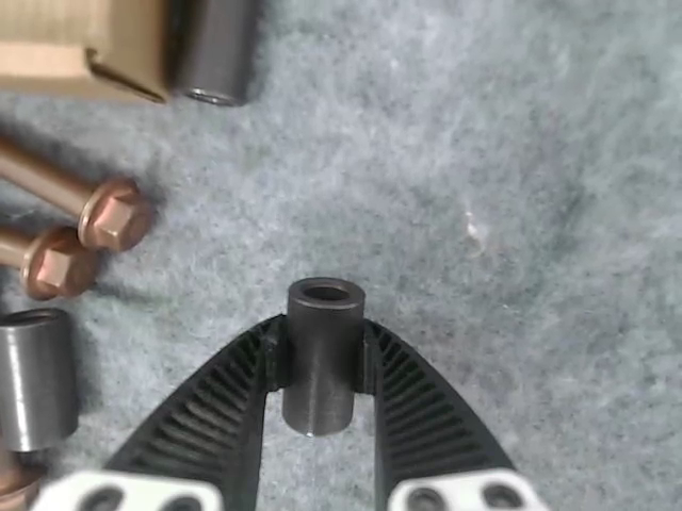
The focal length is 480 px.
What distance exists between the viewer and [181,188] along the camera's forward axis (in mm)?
132

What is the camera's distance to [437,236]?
13.1cm

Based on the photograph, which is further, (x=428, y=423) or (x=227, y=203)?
(x=227, y=203)

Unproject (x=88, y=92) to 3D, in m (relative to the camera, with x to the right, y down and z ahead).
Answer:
(-0.054, -0.035, 0.105)

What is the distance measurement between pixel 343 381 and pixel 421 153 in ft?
0.203

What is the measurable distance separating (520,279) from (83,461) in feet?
0.448

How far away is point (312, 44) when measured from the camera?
12.6 centimetres

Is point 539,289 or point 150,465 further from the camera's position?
point 539,289

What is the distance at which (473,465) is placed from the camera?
79 mm

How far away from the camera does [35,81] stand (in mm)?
91

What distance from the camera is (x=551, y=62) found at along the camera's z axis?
124 millimetres

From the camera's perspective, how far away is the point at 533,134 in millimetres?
126

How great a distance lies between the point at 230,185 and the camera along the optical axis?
0.431ft

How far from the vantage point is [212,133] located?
0.130 m

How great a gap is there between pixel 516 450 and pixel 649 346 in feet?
0.152

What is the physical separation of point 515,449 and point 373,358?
0.060 metres

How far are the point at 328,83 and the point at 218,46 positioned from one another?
29 millimetres

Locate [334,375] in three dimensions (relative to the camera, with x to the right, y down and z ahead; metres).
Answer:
(-0.001, 0.029, 0.112)

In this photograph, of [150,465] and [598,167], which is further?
[598,167]

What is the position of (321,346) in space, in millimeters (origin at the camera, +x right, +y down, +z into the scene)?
(-4, 22, 110)

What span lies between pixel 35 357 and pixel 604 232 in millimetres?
151
